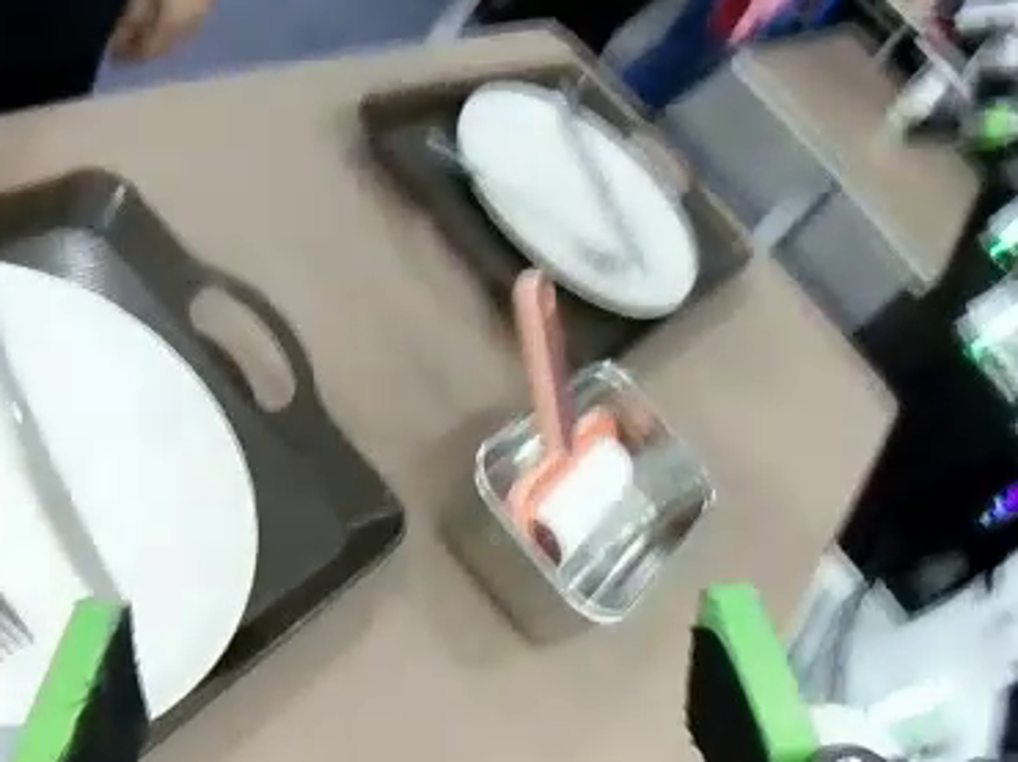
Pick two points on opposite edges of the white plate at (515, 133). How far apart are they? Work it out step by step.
Physical size: about 26.0 cm
Opposite edges: (473, 96), (679, 302)
Size in pixels = sqrt((679 - 473)^2 + (302 - 96)^2) = 291 px
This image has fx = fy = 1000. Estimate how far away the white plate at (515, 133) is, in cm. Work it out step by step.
Distance from the camera = focal length * physical size / size in pixels = 1000 * 26.0 / 291 = 89.3 cm
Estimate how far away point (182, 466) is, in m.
0.488
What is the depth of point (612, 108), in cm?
106.3
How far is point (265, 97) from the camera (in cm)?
74.7
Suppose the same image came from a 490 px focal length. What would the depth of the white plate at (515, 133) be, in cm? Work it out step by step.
Distance from the camera = focal length * physical size / size in pixels = 490 * 26.0 / 291 = 43.8 cm
